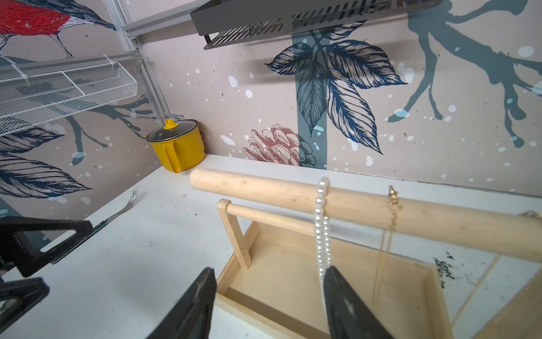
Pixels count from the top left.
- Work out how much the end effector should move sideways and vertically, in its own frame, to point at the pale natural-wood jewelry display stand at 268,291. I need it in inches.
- You'd move 0.1 inches to the left and 8.8 inches down.
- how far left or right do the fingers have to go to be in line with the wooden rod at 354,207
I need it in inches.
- Close to 1.9 inches to the right.
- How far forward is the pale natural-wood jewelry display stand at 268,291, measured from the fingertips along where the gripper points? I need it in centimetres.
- Around 13.3 centimetres to go.
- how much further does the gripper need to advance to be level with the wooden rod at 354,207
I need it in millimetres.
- It's 26 millimetres.
